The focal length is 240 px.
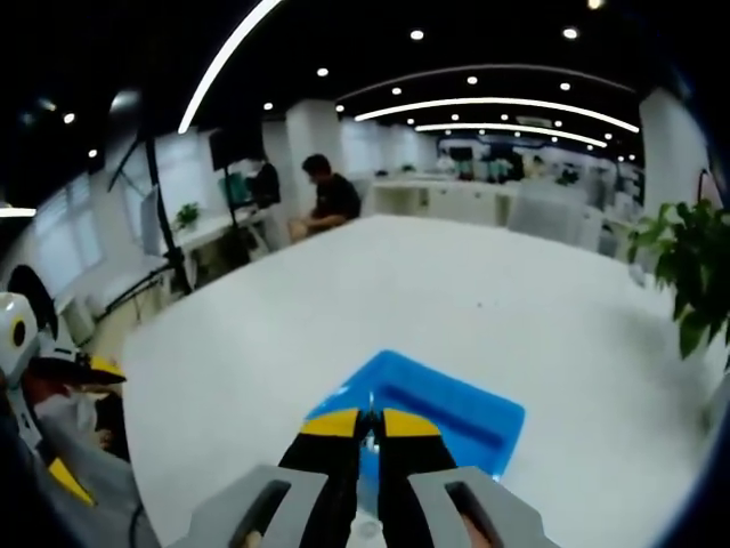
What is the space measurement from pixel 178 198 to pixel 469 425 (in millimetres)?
4390

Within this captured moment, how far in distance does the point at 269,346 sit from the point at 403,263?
384 mm

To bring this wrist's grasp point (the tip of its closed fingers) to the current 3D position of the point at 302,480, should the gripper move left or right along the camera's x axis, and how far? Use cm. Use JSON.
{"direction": "left", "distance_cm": 2.1}

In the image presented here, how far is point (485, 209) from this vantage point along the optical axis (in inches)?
84.31

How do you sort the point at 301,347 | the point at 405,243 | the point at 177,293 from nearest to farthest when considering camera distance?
the point at 301,347
the point at 405,243
the point at 177,293

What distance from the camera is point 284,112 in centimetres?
315.6

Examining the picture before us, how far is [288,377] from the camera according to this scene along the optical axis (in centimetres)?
31.3

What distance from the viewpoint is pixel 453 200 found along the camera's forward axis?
2330 mm

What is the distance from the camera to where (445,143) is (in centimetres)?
486.0

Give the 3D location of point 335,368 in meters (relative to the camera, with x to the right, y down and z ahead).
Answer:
(-0.044, 0.108, 0.324)

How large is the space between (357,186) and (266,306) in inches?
70.86

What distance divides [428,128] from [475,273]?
5.967m

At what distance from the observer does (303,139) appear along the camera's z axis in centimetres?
320.7

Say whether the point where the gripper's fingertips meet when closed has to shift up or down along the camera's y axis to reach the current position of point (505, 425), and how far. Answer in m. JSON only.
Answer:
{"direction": "down", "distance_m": 0.074}

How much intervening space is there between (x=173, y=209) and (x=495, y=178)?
19.684 feet

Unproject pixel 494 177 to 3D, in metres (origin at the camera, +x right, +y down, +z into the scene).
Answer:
(2.624, -2.337, 4.130)

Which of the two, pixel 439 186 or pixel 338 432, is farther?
pixel 439 186

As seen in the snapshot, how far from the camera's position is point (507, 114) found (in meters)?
3.495

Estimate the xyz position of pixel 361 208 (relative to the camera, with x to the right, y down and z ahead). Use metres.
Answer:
(-0.059, -0.712, 2.022)

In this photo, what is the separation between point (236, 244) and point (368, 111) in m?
4.159

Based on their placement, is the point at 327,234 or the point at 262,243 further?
the point at 262,243

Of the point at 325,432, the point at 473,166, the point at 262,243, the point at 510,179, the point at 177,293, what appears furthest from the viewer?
the point at 473,166

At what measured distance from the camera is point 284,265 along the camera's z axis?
0.692 metres

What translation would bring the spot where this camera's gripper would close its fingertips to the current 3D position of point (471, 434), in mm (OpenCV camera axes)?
(106, 91, 82)

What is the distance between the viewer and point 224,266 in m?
2.102

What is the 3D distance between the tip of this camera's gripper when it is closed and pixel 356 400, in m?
0.126
